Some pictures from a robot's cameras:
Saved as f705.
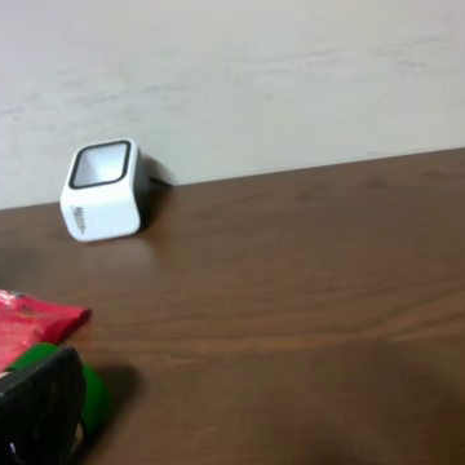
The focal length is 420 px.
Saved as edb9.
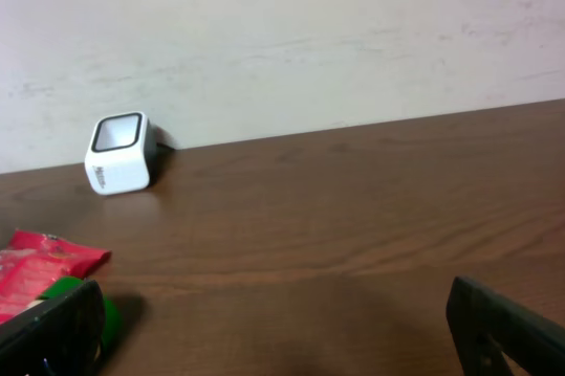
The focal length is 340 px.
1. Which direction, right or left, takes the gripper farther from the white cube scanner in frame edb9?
right
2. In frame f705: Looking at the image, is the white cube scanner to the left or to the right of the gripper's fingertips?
left
